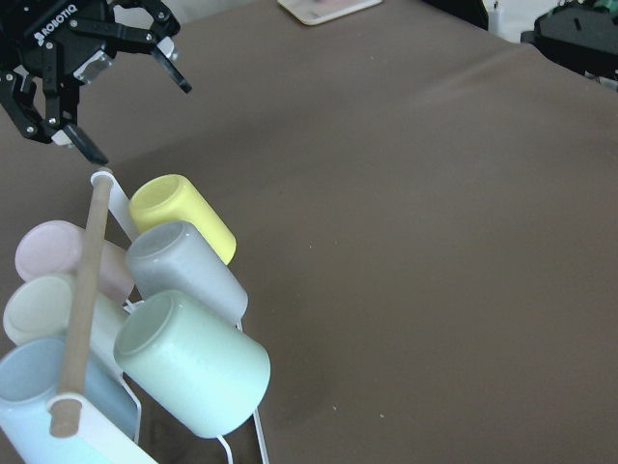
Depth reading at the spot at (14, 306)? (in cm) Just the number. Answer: 31.5
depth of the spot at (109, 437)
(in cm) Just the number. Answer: 25.2
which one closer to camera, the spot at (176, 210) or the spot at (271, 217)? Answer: spot at (176, 210)
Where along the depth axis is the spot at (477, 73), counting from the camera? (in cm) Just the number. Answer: 73.7
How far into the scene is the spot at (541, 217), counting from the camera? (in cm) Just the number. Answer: 48.1
